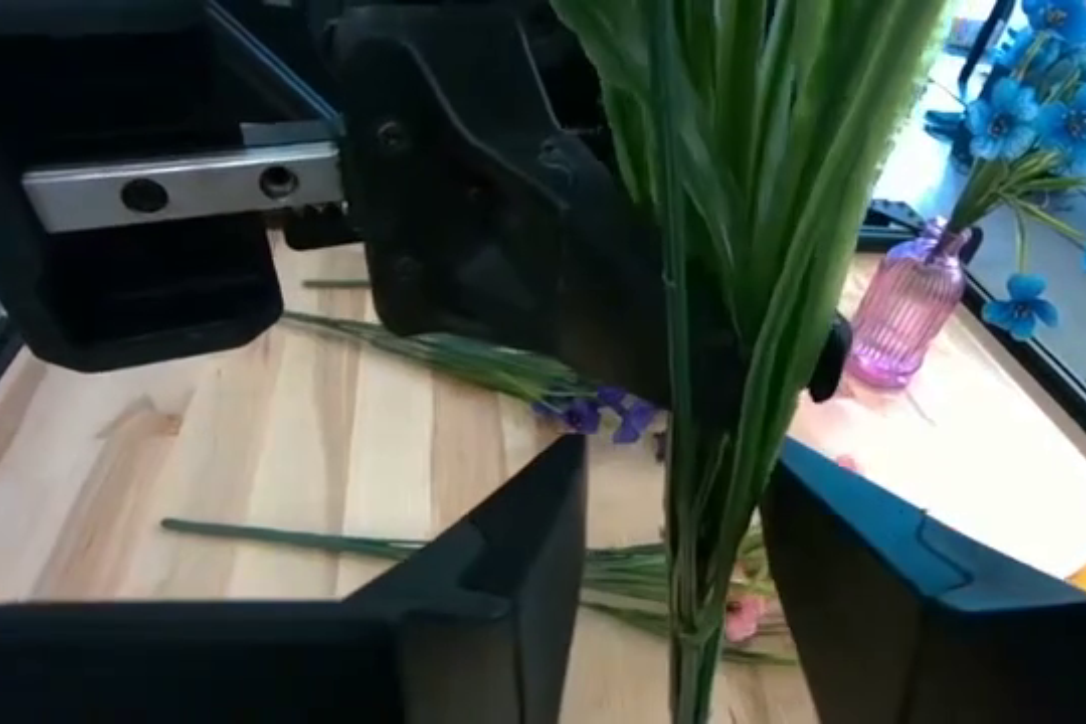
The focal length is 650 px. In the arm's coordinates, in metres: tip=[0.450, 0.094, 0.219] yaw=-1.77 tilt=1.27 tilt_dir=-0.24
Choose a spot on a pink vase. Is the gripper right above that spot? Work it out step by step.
Pink vase: at (918, 284)
Going straight down, the gripper lands at: (688, 465)
Offset right in the image ≈ 0.215 m
Offset up in the image ≈ 0.318 m
Image right, in the arm's axes = (cos(yaw), sin(yaw)) = (cos(-1.77), sin(-1.77)) = (-0.198, -0.980)
Image up, in the arm's axes = (-sin(yaw), cos(yaw)) = (0.980, -0.198)
Move = offset right × image right + offset up × image up = 0.215 × (-0.198, -0.980) + 0.318 × (0.980, -0.198) = (0.269, -0.274) m
Goal = tip + move = (0.450, 0.094) + (0.269, -0.274) = (0.719, -0.180) m
Distance to move = √(0.269² + (-0.274)²) = 0.384 m
Lined up (within 0.02 m)? 0.384 ≥ 0.02, so no
